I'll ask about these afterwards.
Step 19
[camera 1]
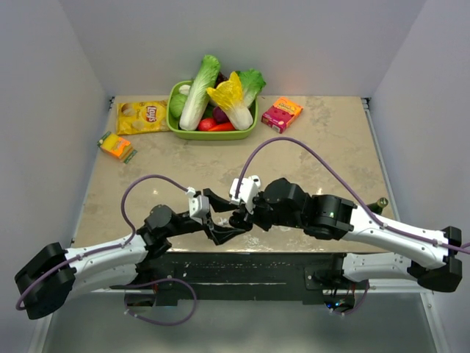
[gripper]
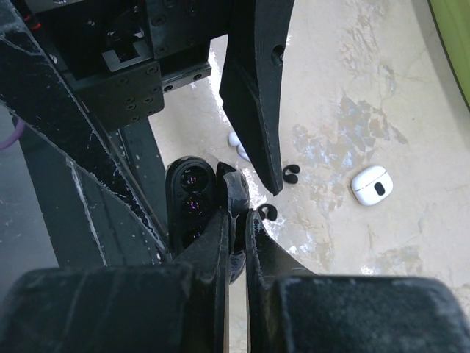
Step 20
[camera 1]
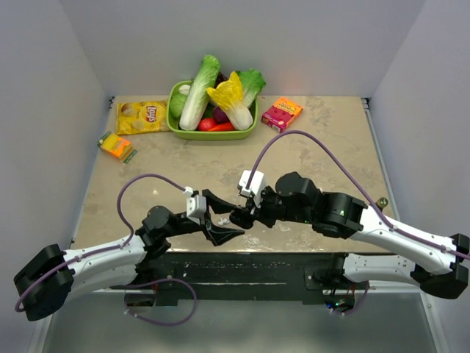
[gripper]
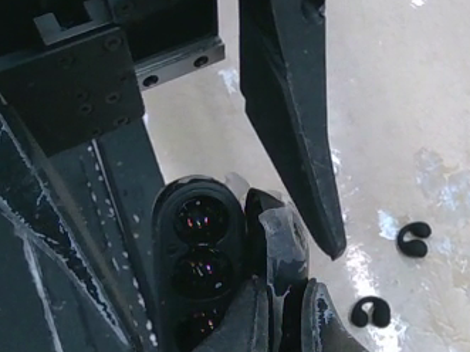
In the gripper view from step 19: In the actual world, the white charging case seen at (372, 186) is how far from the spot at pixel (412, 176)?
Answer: About 8.5 cm.
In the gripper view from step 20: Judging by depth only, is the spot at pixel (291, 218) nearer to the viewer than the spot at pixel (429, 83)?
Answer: Yes.
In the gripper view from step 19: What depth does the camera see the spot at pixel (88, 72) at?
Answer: About 13.1 cm.
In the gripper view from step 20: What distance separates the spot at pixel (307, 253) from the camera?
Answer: About 13.8 cm.
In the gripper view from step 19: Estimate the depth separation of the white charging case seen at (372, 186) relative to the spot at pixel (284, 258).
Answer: About 29.3 cm.
